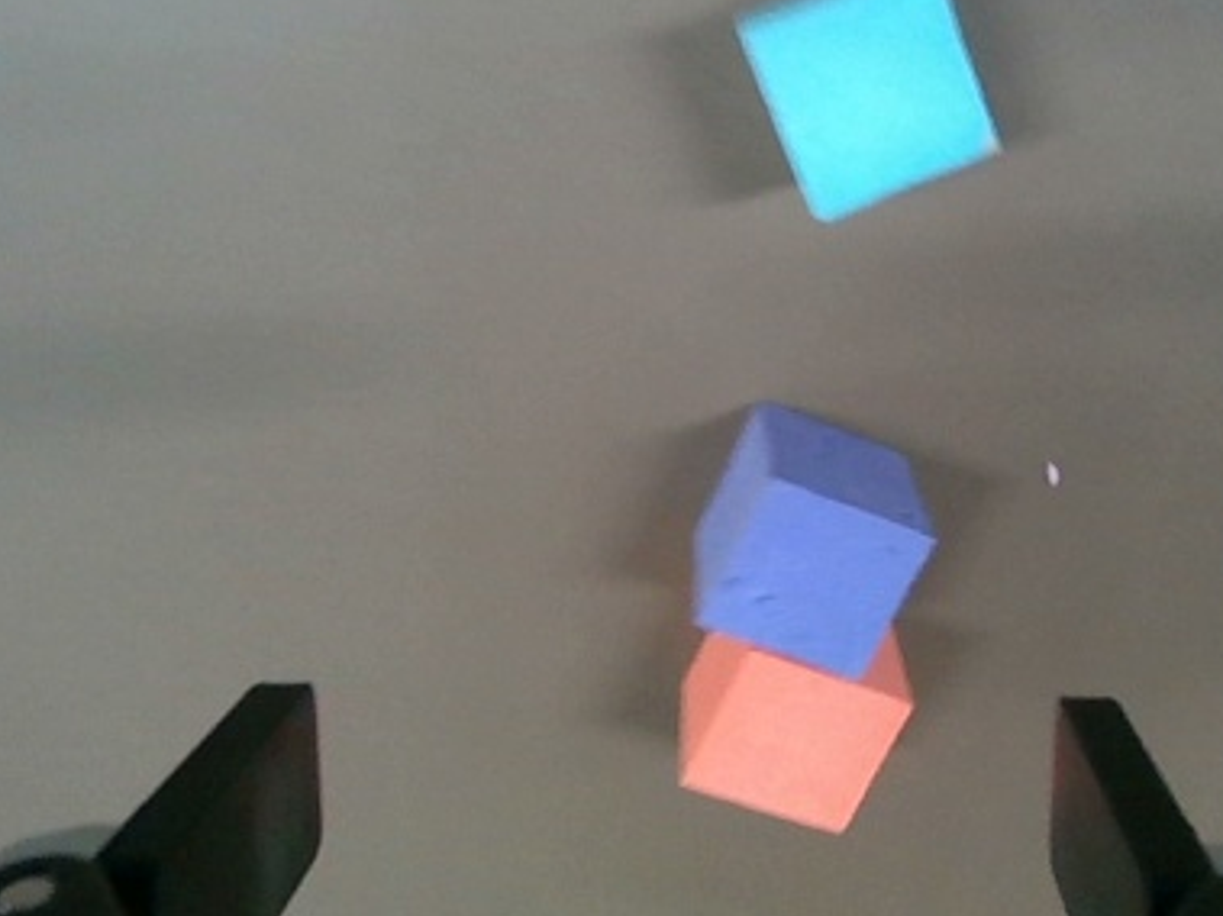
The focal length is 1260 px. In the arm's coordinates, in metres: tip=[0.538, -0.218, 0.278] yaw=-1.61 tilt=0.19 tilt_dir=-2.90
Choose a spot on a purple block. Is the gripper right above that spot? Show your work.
Purple block: pixel (818, 537)
Going straight down, the gripper lands at: (691, 247)
Error right in the image ~ 0.038 m
Error up in the image ~ -0.085 m
Image right, in the arm's axes = (cos(yaw), sin(yaw)) = (cos(-1.61), sin(-1.61)) = (-0.039, -0.999)
Image up, in the arm's axes = (-sin(yaw), cos(yaw)) = (0.999, -0.039)
Move = error right * image right + error up * image up = 0.038 * (-0.039, -0.999) + (-0.085) * (0.999, -0.039) = (-0.086, -0.035) m
Target = tip + move = (0.538, -0.218) + (-0.086, -0.035) = (0.452, -0.253) m
Distance to move = sqrt((-0.086)**2 + (-0.035)**2) = 0.093 m
Lined up (within 0.02 m)? 0.093 >= 0.02, so no
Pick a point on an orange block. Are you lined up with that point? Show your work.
Orange block: pixel (795, 724)
Going straight down, the gripper lands at: (691, 247)
Error right in the image ~ 0.030 m
Error up in the image ~ -0.158 m
Image right, in the arm's axes = (cos(yaw), sin(yaw)) = (cos(-1.61), sin(-1.61)) = (-0.039, -0.999)
Image up, in the arm's axes = (-sin(yaw), cos(yaw)) = (0.999, -0.039)
Move = error right * image right + error up * image up = 0.030 * (-0.039, -0.999) + (-0.158) * (0.999, -0.039) = (-0.159, -0.024) m
Target = tip + move = (0.538, -0.218) + (-0.159, -0.024) = (0.379, -0.242) m
Distance to move = sqrt((-0.159)**2 + (-0.024)**2) = 0.161 m
Lined up (within 0.02 m)? 0.161 >= 0.02, so no
